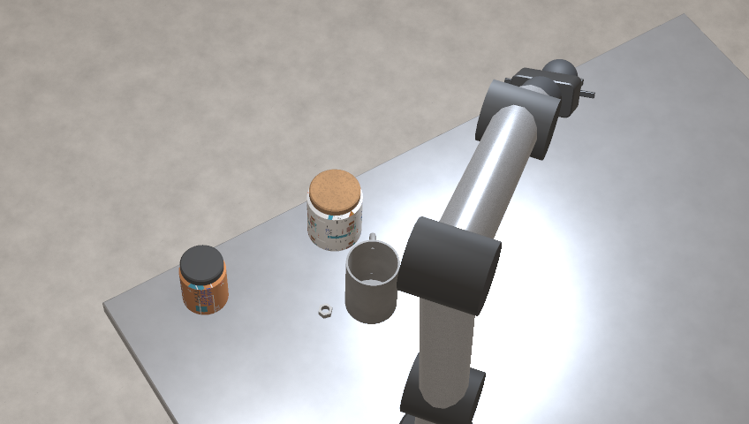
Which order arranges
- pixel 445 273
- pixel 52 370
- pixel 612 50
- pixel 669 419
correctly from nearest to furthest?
pixel 445 273
pixel 669 419
pixel 612 50
pixel 52 370

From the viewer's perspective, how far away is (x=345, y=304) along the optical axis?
91.39 inches

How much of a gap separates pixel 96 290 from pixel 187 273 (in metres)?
0.891

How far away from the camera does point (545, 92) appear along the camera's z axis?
6.860ft

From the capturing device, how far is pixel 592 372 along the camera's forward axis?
7.468 ft

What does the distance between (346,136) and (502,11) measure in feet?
1.686

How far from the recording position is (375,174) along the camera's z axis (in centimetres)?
246.9

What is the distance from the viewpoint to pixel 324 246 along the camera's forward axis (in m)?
2.369

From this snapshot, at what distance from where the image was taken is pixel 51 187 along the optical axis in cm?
321.6

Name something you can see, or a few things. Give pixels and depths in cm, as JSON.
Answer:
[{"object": "jar", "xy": [335, 210], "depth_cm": 229.1}]

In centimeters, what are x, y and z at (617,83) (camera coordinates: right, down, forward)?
(41.4, -21.9, 259.1)

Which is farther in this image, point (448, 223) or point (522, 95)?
point (522, 95)

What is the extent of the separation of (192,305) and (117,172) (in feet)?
3.341

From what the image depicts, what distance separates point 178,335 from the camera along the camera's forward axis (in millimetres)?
2291

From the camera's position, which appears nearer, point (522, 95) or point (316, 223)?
point (522, 95)

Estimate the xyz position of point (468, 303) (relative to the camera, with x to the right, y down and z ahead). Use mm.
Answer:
(102, 99, 1650)

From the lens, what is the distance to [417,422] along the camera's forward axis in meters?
2.113

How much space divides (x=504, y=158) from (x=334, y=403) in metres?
0.552
